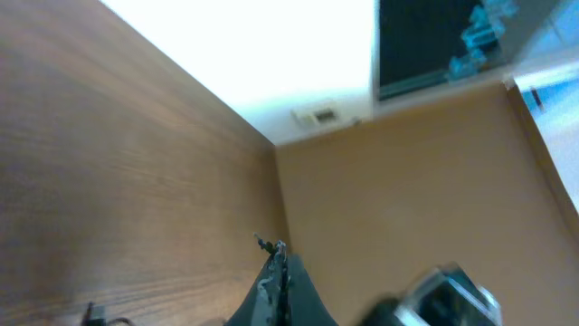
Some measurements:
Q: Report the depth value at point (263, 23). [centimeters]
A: 50.9 centimetres
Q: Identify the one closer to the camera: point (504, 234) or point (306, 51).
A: point (306, 51)
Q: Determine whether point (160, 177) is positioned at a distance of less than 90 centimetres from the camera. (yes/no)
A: yes
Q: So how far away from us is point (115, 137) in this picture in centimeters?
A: 36.7 centimetres
